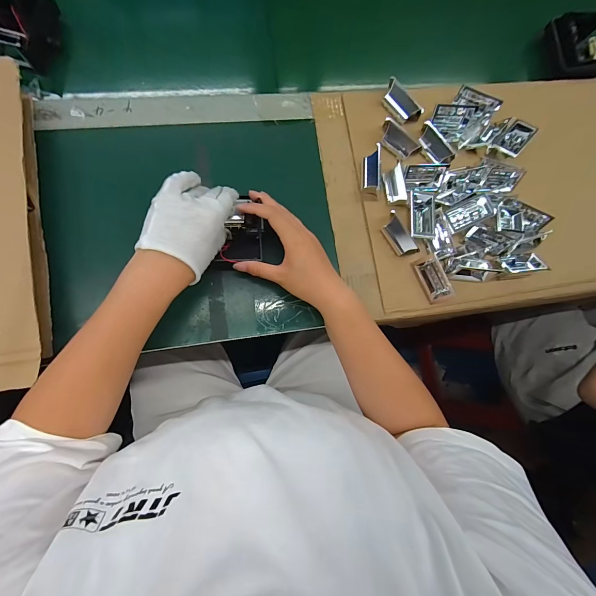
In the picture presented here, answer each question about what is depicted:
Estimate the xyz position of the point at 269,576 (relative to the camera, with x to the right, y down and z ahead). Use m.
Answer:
(-0.018, 0.172, 0.188)

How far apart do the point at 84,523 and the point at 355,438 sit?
0.718 ft

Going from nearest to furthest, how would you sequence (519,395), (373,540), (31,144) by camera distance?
(373,540) < (31,144) < (519,395)

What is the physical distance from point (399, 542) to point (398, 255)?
13.06 inches

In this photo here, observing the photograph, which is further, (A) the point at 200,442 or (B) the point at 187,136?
(B) the point at 187,136

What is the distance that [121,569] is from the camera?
0.180 metres

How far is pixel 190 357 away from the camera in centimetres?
55.8

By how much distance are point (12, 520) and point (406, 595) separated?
269 mm

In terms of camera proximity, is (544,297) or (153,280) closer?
(153,280)

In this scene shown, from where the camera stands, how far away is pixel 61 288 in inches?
15.00

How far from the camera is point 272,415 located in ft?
1.006

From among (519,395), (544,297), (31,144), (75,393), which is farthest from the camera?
(519,395)

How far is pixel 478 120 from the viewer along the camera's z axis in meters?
0.498

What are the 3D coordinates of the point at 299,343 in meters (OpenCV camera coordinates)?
(0.001, 0.095, 0.649)

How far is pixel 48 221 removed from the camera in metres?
0.384

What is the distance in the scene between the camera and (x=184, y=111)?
435 mm

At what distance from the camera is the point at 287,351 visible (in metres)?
0.663

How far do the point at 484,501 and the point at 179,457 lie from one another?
0.252m

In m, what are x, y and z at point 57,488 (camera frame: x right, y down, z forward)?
(-0.200, 0.158, 0.246)

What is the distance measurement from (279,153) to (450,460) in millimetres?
431

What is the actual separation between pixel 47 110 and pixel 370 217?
449 mm

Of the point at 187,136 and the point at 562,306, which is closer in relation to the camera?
the point at 187,136

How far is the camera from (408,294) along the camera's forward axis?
1.492 feet
